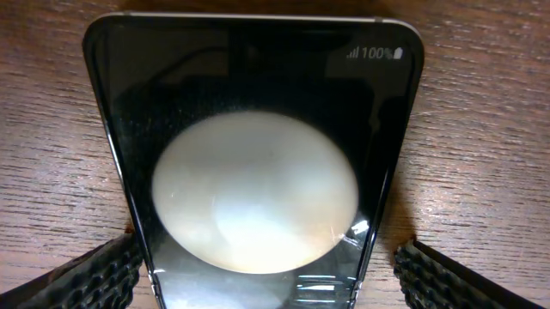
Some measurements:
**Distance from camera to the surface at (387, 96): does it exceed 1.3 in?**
Yes

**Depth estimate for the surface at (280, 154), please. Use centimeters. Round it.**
About 7 cm

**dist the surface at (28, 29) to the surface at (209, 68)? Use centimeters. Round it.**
About 4 cm

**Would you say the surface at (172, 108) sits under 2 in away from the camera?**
No

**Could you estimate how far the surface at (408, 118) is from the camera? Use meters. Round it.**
About 0.07 m

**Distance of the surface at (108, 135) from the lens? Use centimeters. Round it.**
About 7 cm

